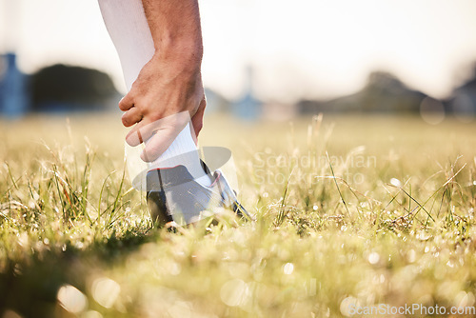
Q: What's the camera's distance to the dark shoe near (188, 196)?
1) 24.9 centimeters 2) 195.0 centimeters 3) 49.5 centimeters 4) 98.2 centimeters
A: 4) 98.2 centimeters
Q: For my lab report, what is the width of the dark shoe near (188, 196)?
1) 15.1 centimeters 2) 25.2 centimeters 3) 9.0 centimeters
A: 3) 9.0 centimeters
